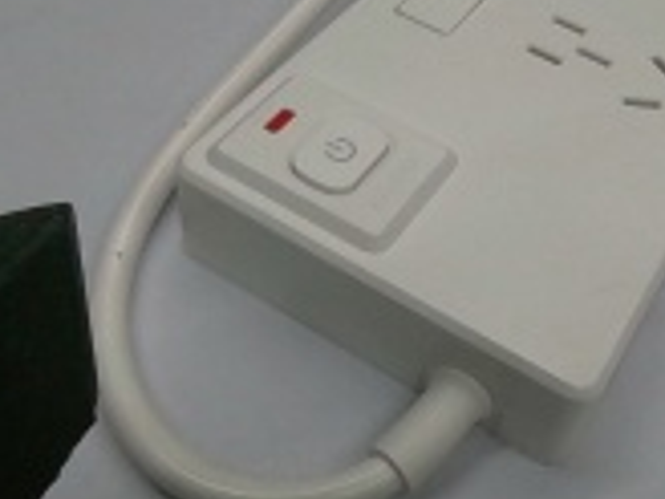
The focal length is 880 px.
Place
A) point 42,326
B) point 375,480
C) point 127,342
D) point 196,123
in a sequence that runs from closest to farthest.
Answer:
point 42,326 < point 375,480 < point 127,342 < point 196,123

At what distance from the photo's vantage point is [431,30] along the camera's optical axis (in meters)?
0.188

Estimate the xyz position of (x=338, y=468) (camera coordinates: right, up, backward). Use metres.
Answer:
(0.002, -0.038, -0.155)

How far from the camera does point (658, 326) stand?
0.172 meters

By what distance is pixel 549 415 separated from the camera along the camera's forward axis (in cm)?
14.4

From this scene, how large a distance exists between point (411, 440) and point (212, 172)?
6.0 centimetres

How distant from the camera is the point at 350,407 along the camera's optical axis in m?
0.162

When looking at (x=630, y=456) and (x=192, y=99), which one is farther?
(x=192, y=99)

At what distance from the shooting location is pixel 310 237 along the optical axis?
6.15 inches

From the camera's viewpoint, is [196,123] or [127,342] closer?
[127,342]

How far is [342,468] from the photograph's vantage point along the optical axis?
15.5cm

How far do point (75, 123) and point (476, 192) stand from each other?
0.307 ft

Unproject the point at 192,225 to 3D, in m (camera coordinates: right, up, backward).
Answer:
(-0.026, 0.005, -0.174)

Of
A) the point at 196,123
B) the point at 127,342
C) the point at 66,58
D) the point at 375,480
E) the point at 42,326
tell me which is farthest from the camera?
the point at 66,58

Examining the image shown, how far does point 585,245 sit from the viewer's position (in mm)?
154

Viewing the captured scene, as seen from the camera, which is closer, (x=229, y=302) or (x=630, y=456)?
(x=630, y=456)

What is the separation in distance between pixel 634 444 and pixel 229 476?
0.072m

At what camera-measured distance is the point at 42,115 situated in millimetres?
203

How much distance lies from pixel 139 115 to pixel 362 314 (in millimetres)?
79

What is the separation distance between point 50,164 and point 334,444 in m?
0.087

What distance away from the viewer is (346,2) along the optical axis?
22.5 cm

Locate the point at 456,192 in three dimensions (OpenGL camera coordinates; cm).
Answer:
(2.3, 1.1, -16.1)

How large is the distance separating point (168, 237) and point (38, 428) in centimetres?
10.1
